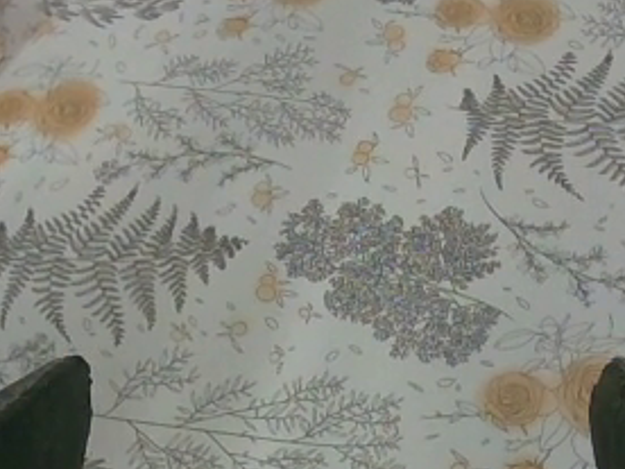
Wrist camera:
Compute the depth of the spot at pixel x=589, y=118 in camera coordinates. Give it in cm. 49.0cm
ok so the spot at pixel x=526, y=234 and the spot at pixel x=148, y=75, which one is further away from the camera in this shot The spot at pixel x=148, y=75
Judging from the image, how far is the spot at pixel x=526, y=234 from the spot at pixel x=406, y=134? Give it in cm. 9.4cm
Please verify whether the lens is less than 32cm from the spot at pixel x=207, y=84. No
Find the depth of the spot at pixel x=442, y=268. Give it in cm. 46.3cm
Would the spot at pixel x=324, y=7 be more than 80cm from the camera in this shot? No
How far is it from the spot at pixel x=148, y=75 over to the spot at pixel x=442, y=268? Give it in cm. 23.5cm
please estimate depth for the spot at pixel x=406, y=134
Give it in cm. 51.0cm
